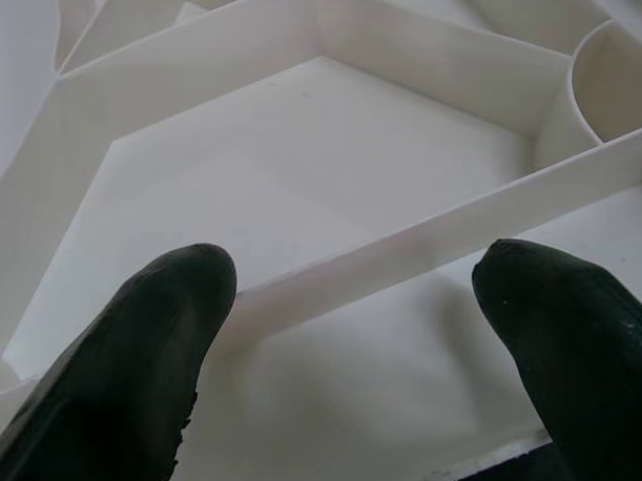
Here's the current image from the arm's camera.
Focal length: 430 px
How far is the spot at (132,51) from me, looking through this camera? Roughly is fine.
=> 17 cm.
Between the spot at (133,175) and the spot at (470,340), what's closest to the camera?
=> The spot at (470,340).
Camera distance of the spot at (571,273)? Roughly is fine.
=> 7 cm.
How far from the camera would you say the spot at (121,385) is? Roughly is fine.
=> 6 cm.
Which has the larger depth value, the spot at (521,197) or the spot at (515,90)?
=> The spot at (515,90).
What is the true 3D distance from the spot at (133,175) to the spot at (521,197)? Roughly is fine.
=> 15 cm.
